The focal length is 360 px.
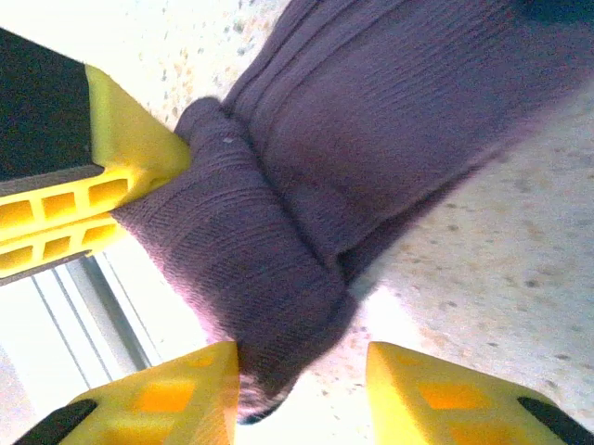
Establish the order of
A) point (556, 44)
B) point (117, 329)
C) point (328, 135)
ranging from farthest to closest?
point (117, 329)
point (328, 135)
point (556, 44)

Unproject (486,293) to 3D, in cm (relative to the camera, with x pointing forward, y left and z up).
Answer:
(10.6, -5.5, -2.0)

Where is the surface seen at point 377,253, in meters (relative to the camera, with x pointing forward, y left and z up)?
(0.119, -0.026, -0.009)

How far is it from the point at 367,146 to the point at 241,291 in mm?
52

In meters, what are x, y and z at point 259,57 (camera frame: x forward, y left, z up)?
(0.117, 0.013, 0.055)

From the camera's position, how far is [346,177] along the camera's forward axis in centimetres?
10.4

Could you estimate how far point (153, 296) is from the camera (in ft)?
0.599

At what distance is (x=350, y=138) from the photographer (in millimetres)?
98

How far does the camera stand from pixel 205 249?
0.101 m

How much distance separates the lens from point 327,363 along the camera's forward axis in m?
0.139

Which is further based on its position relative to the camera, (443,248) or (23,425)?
(23,425)

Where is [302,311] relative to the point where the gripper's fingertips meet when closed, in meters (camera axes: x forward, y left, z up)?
(0.007, 0.000, 0.011)

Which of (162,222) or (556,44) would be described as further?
(162,222)

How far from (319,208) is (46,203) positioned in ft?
0.238

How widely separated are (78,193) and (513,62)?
10.9cm

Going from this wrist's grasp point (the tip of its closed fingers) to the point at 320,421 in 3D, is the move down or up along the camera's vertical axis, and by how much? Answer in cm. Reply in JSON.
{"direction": "down", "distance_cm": 4.5}

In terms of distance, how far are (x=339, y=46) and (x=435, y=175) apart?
44mm

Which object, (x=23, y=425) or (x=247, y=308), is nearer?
(x=247, y=308)

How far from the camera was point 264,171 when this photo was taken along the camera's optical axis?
115 millimetres

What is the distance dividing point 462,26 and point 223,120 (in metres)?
0.072

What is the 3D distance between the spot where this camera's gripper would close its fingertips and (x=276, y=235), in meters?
0.035

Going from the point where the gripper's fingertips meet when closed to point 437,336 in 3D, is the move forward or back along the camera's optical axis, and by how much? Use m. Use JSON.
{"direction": "forward", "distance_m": 0.023}

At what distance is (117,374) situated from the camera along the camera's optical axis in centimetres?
21.7

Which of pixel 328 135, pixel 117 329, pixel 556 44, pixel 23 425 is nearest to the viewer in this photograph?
pixel 556 44

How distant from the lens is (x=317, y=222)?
0.360 feet

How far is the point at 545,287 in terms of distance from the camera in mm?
98

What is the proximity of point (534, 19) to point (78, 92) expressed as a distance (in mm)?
111
